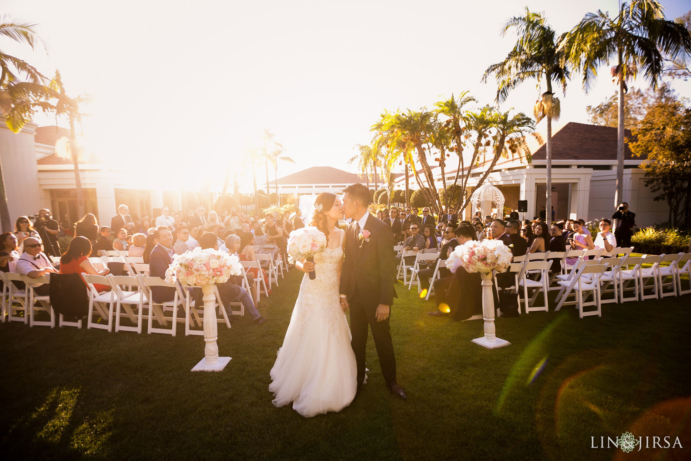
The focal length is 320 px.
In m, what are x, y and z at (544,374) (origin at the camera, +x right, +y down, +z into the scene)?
(2.53, 1.83, 4.05)

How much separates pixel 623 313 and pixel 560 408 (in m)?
4.21

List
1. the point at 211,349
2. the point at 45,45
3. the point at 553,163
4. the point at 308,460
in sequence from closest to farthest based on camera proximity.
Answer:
the point at 308,460 < the point at 211,349 < the point at 45,45 < the point at 553,163

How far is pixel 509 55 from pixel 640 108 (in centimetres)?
2192

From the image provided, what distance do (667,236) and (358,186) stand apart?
16228 mm

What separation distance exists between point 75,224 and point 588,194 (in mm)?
25377

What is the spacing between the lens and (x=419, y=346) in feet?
16.3

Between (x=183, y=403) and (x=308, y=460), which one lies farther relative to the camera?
(x=183, y=403)

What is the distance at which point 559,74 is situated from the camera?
15.7 meters

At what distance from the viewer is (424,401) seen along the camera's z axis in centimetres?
354

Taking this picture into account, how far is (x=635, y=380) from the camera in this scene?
3.86 meters

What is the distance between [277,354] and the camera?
4324 mm

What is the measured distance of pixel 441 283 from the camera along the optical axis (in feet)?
22.1

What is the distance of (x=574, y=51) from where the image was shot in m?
14.1

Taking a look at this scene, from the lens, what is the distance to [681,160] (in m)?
14.7

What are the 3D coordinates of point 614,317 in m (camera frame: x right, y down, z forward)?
(5.08, 1.64, 5.99)

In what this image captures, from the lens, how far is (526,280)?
21.5ft

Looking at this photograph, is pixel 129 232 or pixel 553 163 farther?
pixel 553 163

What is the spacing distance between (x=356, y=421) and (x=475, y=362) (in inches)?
81.5

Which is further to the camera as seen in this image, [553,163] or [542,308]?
[553,163]

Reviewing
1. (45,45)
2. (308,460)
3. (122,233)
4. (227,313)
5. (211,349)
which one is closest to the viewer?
(308,460)

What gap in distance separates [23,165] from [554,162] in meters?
33.0

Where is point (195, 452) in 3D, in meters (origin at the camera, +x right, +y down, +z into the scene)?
(-1.36, 2.01, 2.88)
